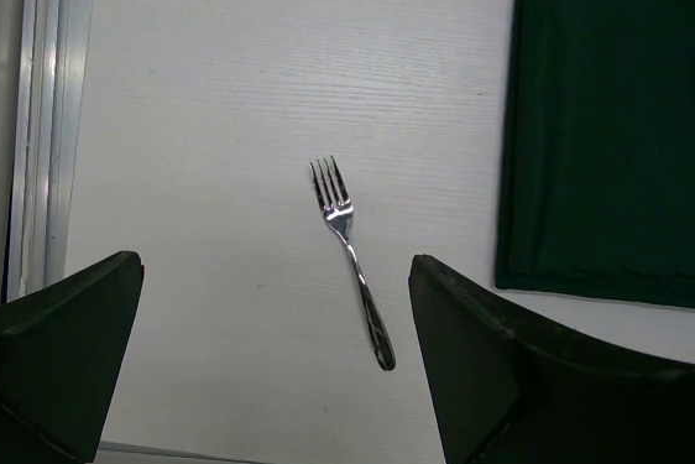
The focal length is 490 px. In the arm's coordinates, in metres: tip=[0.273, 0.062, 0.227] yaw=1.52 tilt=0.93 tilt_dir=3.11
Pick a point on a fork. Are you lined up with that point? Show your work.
Fork: pixel (371, 317)
Spot straight below the gripper: (296, 244)
Gap right in the image ~ 0.056 m
Gap up in the image ~ -0.053 m
Image right, in the arm's axes = (cos(yaw), sin(yaw)) = (cos(1.52), sin(1.52)) = (0.051, 0.999)
Image up, in the arm's axes = (-sin(yaw), cos(yaw)) = (-0.999, 0.051)
Move = gap right * image right + gap up * image up = 0.056 * (0.051, 0.999) + (-0.053) * (-0.999, 0.051) = (0.056, 0.053) m
Goal = tip + move = (0.273, 0.062) + (0.056, 0.053) = (0.329, 0.115) m
Distance to move = sqrt(0.056**2 + 0.053**2) = 0.077 m
Lined up (within 0.02 m)? 0.077 >= 0.02, so no
